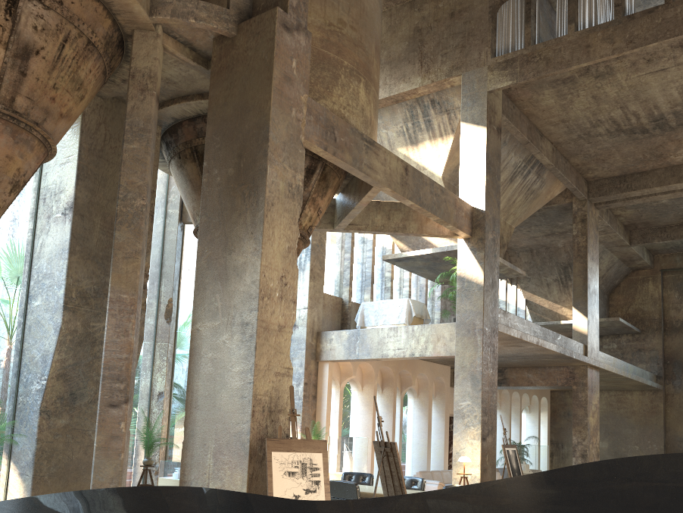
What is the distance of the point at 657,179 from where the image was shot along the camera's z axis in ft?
62.1

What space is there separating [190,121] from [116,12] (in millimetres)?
2613

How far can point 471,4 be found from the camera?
1515 centimetres

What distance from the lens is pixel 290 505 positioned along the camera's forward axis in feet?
2.61

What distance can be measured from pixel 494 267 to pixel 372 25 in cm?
522

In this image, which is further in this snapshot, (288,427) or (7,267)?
(7,267)

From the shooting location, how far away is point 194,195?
11.1 meters

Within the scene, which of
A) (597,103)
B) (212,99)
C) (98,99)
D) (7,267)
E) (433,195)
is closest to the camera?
(212,99)

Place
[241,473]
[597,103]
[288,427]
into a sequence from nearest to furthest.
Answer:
[241,473] → [288,427] → [597,103]

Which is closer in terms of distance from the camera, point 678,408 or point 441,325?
point 441,325

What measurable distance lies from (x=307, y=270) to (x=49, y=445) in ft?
26.9

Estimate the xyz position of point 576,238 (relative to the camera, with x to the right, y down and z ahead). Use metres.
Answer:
(7.00, -0.53, 19.91)

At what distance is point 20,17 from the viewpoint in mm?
7416

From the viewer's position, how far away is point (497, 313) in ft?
44.8

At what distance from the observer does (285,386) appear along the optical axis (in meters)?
7.43

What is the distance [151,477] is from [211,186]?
5.04 m

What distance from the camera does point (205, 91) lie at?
33.2ft

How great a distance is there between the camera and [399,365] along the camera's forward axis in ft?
60.1

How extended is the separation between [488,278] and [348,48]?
17.3 ft

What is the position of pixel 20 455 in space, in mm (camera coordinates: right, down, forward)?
(-4500, 2767, 9138)

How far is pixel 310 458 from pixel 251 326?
1.56m

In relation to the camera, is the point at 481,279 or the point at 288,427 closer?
the point at 288,427

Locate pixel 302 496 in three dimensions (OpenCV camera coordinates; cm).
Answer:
(-40, 246, 660)
